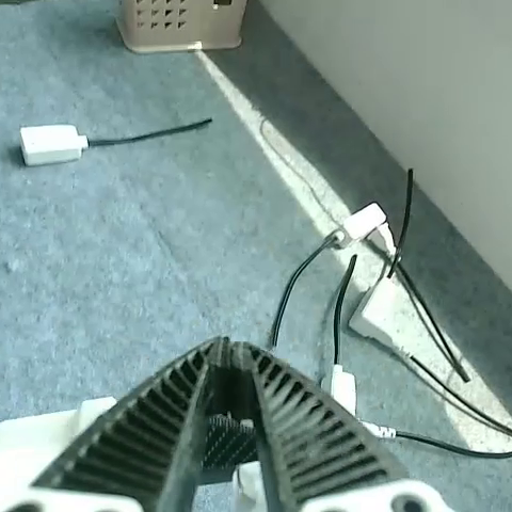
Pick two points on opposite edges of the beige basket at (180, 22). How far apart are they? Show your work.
Actual size ~ 13.9 cm
Opposite edges: (117, 26), (240, 26)
Size in pixels = 240 - 117 = 123 px
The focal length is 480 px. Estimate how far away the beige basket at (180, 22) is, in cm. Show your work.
Depth = focal length * actual size / size in pixels = 480 * 13.9 / 123 = 54.2 cm
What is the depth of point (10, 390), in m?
0.34
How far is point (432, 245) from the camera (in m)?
0.50
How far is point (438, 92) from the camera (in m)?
0.48
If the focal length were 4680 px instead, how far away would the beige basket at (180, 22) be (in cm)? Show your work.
Depth = focal length * actual size / size in pixels = 4680 * 13.9 / 123 = 528.9 cm
